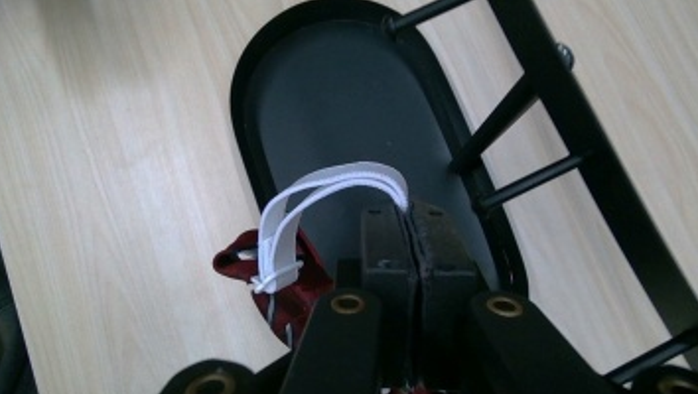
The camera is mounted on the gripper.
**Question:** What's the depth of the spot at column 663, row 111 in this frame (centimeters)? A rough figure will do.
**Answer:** 33 cm.

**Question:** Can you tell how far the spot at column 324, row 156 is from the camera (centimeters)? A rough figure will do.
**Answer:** 33 cm.

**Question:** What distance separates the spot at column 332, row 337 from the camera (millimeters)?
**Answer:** 63 mm.

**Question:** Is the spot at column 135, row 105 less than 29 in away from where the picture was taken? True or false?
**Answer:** True.

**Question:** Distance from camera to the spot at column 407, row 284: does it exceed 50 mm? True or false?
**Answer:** True.

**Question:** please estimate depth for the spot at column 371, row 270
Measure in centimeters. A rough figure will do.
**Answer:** 8 cm.

